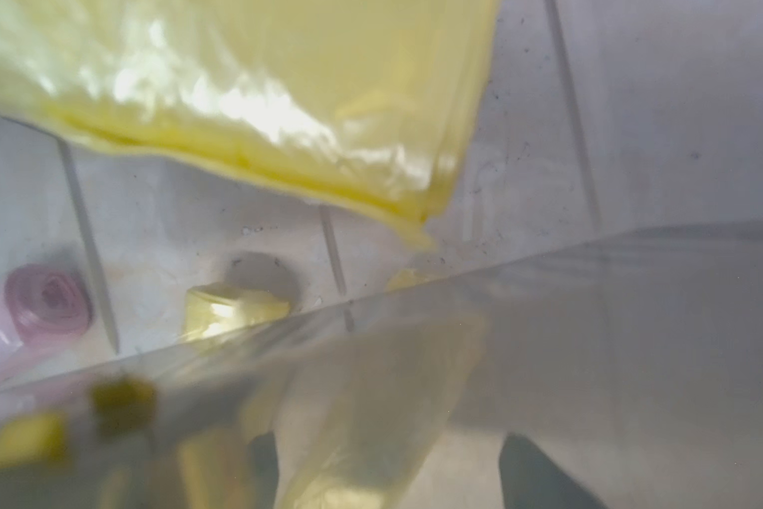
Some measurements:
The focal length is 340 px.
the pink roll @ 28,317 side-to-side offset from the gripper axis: left 0.153 meters
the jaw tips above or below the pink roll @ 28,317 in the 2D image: below
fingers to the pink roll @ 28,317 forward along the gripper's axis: 0.049 meters
